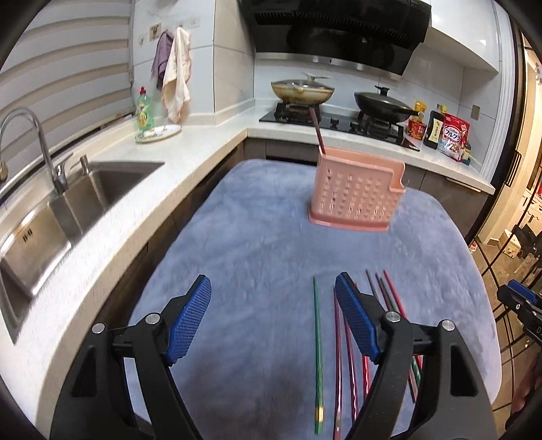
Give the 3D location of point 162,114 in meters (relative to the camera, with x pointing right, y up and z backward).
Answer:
(-0.507, 0.490, -0.781)

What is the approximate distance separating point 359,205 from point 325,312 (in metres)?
0.216

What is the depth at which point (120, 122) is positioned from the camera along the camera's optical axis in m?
0.714

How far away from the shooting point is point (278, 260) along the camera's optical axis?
34.2 centimetres

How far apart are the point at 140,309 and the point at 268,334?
192 mm

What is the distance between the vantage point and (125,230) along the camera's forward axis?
11.46 inches

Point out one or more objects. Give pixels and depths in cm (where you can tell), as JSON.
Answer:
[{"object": "pink perforated utensil holder", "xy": [356, 195], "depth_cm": 36.4}, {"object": "tap", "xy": [44, 145]}, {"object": "blue cloth", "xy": [257, 237], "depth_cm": 38.0}, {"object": "steel sink", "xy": [68, 203]}]

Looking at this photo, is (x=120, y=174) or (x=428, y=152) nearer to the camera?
(x=120, y=174)

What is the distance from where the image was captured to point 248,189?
0.506m

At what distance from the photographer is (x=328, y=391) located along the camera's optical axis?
182mm

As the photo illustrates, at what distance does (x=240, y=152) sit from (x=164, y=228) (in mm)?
486

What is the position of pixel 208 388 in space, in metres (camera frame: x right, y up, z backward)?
(-0.076, -0.201, -0.179)

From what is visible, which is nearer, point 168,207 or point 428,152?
point 168,207

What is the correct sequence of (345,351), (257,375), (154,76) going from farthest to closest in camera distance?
(154,76)
(345,351)
(257,375)

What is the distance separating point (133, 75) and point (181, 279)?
1017 mm

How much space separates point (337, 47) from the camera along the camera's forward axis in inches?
31.95

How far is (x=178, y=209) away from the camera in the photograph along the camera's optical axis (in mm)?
444

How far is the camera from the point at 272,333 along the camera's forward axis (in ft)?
0.801
